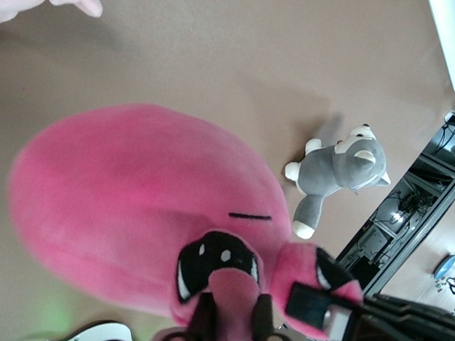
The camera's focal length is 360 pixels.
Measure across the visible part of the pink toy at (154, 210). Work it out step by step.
Real size: about 19.1 cm
Edge pixels: (28, 144), (293, 283)
Apparent size = sqrt((293 - 28)^2 + (283 - 144)^2) = 299 px
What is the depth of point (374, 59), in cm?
75.5
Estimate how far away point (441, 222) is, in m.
1.70
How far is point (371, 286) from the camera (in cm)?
175.2
